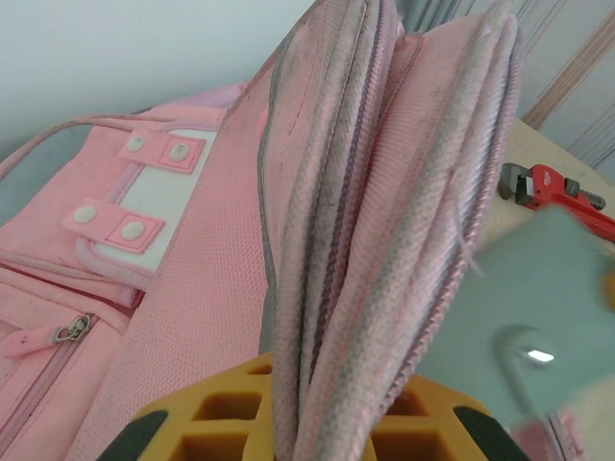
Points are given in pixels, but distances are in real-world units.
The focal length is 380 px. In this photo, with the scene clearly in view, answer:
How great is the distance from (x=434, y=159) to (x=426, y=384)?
1.70 inches

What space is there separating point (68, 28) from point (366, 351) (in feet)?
1.271

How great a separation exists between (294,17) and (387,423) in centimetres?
53.7

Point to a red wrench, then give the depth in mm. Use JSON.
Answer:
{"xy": [550, 188], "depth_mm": 454}

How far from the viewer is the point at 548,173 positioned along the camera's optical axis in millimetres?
468

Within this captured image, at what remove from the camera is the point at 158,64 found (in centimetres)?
40.1

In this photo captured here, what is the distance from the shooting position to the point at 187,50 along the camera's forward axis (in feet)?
1.363

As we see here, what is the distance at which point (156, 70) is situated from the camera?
1.326ft

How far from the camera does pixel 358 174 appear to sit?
68 millimetres

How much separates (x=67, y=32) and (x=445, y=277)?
1.274 ft

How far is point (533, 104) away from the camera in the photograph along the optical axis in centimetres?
60.4

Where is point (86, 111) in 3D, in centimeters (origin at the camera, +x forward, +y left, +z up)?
(38.0, 22.3, 11.9)

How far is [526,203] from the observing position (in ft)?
1.489

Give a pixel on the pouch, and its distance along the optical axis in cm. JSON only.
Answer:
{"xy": [543, 441], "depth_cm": 29.3}

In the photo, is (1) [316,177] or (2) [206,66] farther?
(2) [206,66]

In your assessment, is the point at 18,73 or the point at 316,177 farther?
the point at 18,73

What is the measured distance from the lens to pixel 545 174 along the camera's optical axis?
46.6 centimetres

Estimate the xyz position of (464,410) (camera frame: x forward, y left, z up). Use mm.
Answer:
(62, -27, -31)
